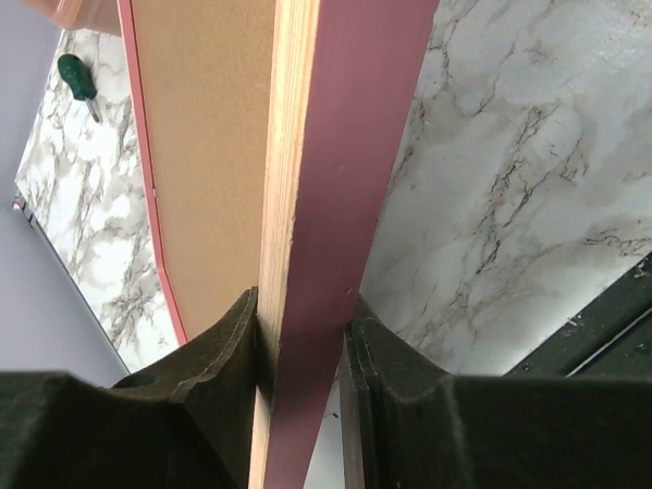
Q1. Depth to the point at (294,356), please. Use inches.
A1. 4.3in

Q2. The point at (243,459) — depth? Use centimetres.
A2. 9.1cm

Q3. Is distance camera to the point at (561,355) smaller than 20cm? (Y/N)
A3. N

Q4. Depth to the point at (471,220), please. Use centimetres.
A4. 32.5cm

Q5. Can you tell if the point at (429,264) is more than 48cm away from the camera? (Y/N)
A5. N

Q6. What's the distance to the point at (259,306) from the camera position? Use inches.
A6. 4.6in

